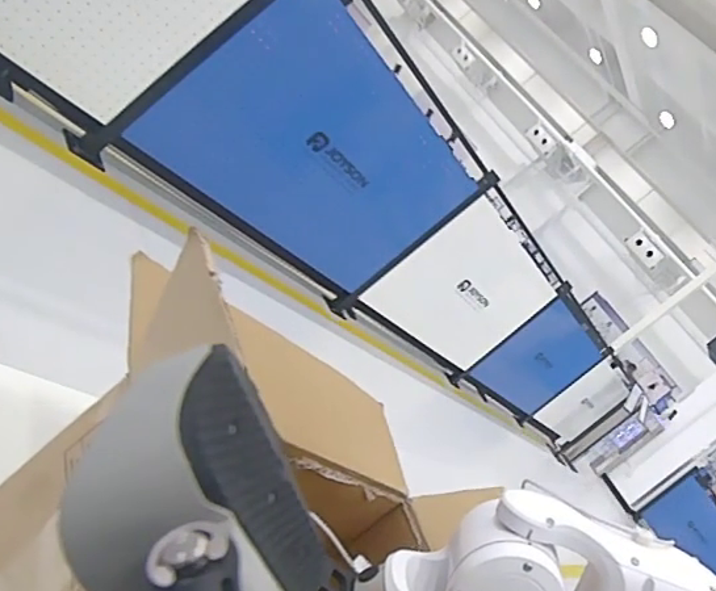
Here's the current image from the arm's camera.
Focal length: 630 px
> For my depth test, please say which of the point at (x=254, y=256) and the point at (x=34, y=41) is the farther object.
The point at (x=254, y=256).
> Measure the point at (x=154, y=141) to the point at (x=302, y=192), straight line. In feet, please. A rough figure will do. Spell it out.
Two feet.
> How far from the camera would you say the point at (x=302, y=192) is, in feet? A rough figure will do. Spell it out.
Eleven feet.
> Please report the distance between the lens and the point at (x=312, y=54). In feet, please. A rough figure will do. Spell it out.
Nine feet.
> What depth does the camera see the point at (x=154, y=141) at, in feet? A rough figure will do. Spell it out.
Nine feet.
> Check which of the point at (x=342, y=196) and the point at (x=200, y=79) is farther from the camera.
The point at (x=342, y=196).
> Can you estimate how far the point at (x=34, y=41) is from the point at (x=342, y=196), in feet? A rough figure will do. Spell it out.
Four feet.
